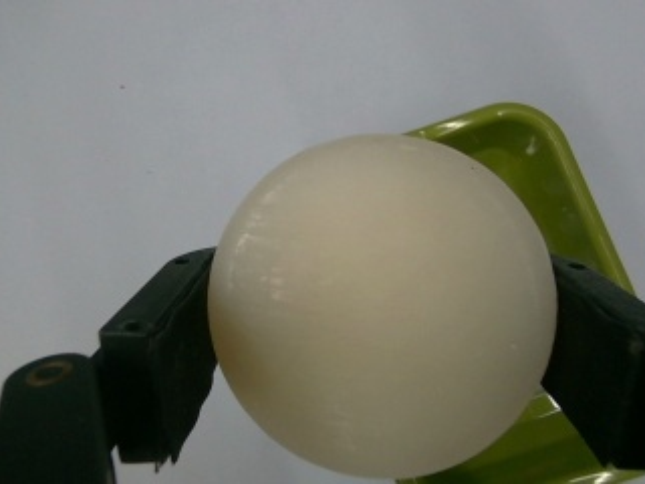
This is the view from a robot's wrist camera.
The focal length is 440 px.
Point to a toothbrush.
Can't see any toothbrush
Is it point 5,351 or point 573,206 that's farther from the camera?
Point 5,351
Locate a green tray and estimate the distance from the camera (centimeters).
545,172, 15.3 centimeters
